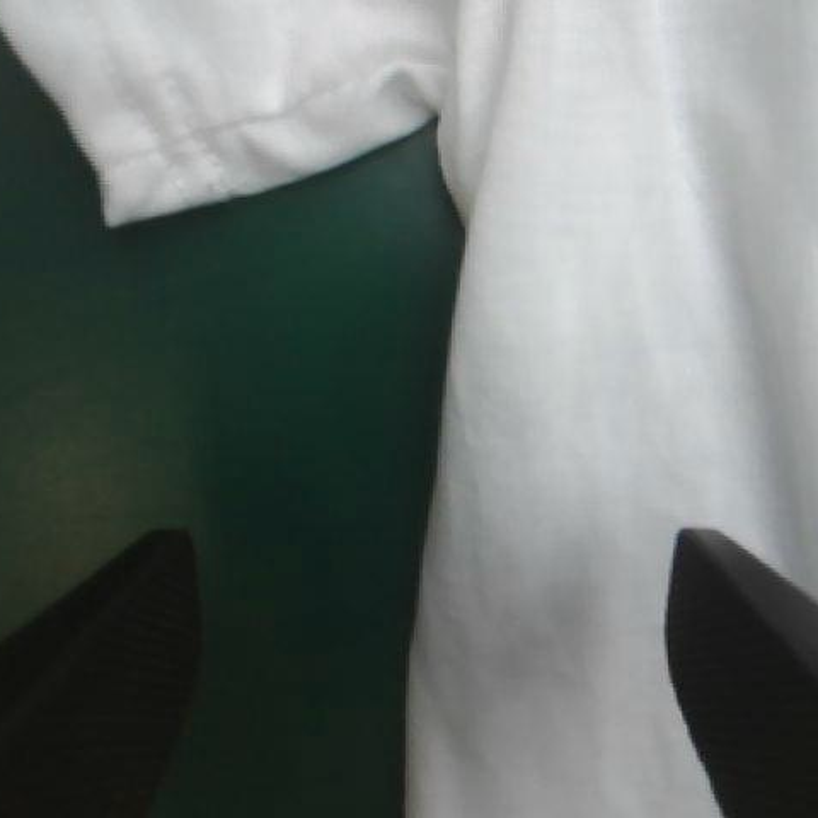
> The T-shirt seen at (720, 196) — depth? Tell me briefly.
The T-shirt seen at (720, 196) sits 136 mm from the camera.
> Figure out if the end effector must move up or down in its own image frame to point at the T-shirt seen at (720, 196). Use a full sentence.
In my own camera frame, to point at the T-shirt seen at (720, 196) I have to go up.
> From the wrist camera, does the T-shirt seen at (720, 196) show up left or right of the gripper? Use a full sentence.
Relative to the end effector, the T-shirt seen at (720, 196) falls on the right.
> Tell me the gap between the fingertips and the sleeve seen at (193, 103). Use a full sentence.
From the end effector fingertips to the sleeve seen at (193, 103) it is 84 mm.
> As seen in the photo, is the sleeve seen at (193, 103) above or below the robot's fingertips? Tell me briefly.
The sleeve seen at (193, 103) appears above the robot's fingertips in the photo.
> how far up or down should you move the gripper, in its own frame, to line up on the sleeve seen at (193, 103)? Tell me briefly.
Shift 64 mm up.
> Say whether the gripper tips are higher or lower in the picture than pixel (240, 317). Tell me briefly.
In the picture, the gripper tips appear lower than pixel (240, 317).
